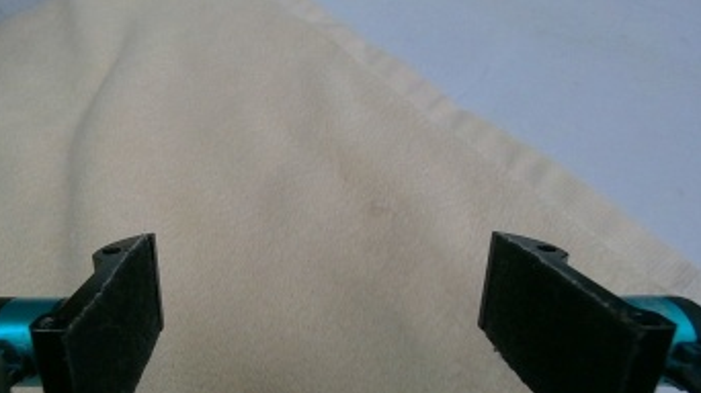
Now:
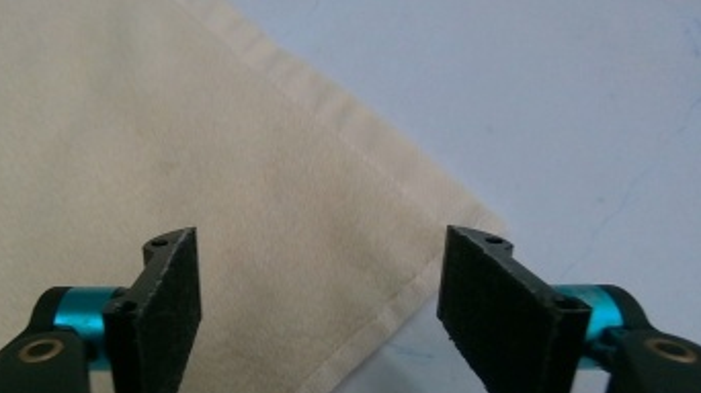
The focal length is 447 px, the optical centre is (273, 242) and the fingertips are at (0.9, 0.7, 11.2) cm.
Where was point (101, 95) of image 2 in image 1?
[304, 142]
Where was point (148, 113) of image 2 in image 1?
[351, 161]
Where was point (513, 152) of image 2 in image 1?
out of view
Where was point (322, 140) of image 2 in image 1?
[521, 195]
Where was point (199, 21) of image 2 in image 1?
[383, 81]
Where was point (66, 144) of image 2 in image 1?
[278, 185]
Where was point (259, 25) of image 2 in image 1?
[439, 87]
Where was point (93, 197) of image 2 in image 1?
[313, 233]
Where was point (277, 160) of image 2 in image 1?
[481, 211]
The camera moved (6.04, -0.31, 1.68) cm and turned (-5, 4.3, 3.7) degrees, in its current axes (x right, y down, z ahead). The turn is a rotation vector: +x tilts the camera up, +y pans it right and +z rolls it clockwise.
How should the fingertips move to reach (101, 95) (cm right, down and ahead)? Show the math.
Same point in image 1: (304, 142)
Lens distortion: small
With the camera's turn undone = (304, 142) rotated by (5, -4.3, -3.7) degrees = (263, 100)
Parallax in x = 263 − 101 = 162 px
Pixels from centre = 263 − 273 = -10 px
Depth = (focal length × move right − pixels from centre × move ahead) / parallax = (447 × 6.04 − (-10) × 1.68) / 162 = (2699.88 − (-16.8)) / 162 = 2716.68 / 162 = 16.8 cm
Right of the camera = (x − centre x) × depth / focal length = (101 − 273) × 16.8 / 447 = -6.5 cm
Down from the camera = (y − centre y) × depth / focal length = (95 − 242) × 16.8 / 447 = -5.5 cm
From the fingertips = (right, down, depth) − fingertips = (-6.5, -5.5, 16.8) − (0.9, 0.7, 11.2) = (-7.4, -6.2, 5.6) cm
Between the fingers? no
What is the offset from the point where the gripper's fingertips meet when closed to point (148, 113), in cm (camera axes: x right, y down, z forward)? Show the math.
Same point in image 1: (351, 161)
Lens distortion: small
With the camera's turn undone = (351, 161) rotated by (5, -4.3, -3.7) degrees = (311, 117)
Parallax in x = 311 − 148 = 163 px
Pixels from centre = 311 − 273 = 38 px
Depth = (focal length × move right − pixels from centre × move ahead) / parallax = (447 × 6.04 − 38 × 1.68) / 163 = (2699.88 − 63.84) / 163 = 2636.04 / 163 = 16.2 cm
Right of the camera = (x − centre x) × depth / focal length = (148 − 273) × 16.2 / 447 = -4.5 cm
Down from the camera = (y − centre y) × depth / focal length = (113 − 242) × 16.2 / 447 = -4.7 cm
From the fingertips = (right, down, depth) − fingertips = (-4.5, -4.7, 16.2) − (0.9, 0.7, 11.2) = (-5.4, -5.4, 5.0) cm
Between the fingers? no
